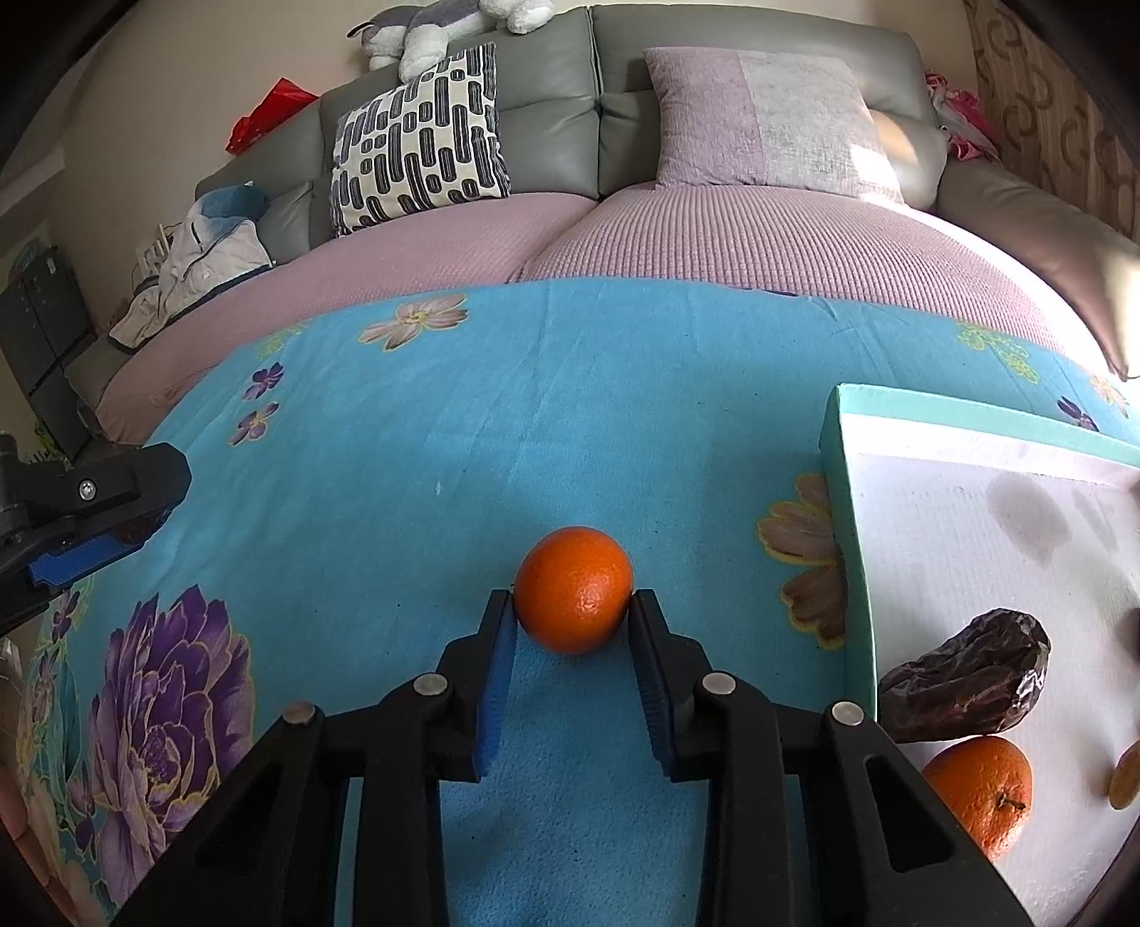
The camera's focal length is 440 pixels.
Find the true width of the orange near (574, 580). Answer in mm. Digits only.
30

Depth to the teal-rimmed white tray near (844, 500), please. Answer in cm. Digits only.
11.3

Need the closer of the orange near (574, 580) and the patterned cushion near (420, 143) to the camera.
orange

